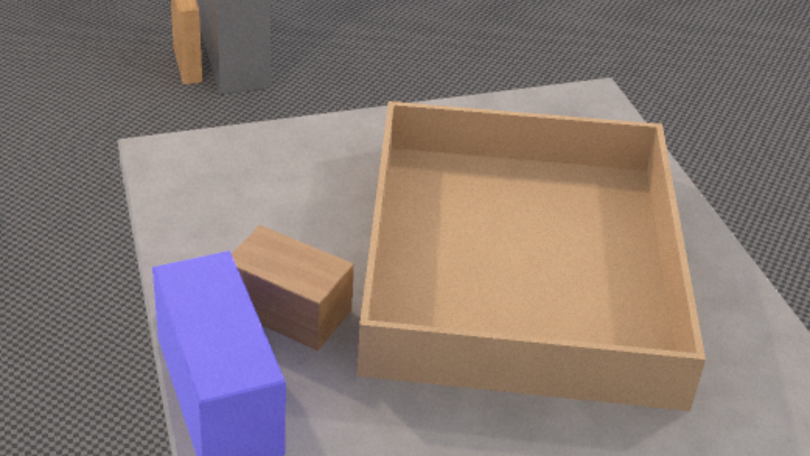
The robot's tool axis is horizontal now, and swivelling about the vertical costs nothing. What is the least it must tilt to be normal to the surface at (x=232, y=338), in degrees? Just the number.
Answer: 90
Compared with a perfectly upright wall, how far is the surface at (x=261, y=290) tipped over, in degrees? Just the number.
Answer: 0
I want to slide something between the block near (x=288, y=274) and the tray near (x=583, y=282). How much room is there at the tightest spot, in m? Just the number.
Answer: 0.01
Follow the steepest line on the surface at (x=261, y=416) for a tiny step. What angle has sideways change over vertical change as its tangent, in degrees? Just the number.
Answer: 0
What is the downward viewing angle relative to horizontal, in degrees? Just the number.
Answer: 41
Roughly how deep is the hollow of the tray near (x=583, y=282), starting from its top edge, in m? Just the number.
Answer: 0.05
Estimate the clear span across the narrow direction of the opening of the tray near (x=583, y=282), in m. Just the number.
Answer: 0.24
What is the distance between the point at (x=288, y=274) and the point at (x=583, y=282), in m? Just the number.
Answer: 0.26
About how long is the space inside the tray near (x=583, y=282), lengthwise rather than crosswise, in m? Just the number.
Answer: 0.28
